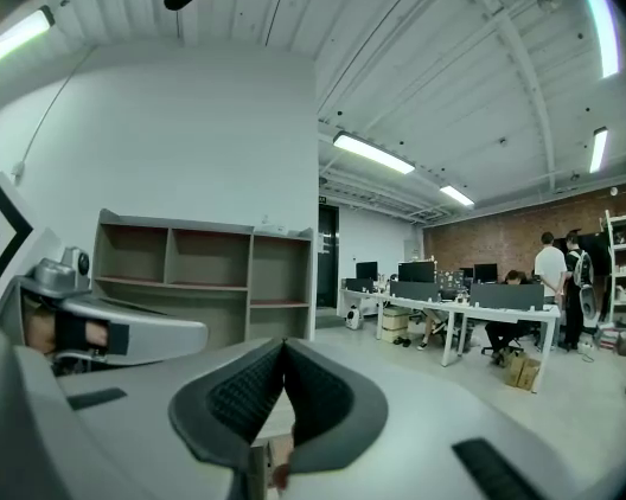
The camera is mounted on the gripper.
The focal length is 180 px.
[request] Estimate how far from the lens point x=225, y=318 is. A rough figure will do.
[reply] 2 ft
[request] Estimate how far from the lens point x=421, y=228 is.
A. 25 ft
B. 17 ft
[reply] B
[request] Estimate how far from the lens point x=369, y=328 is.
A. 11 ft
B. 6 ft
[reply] A
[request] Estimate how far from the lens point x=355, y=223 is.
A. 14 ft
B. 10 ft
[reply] A
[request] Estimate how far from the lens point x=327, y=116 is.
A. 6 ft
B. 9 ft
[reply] A
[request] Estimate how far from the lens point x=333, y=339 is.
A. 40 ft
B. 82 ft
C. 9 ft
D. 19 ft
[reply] C
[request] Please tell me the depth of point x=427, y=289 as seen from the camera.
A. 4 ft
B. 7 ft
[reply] B
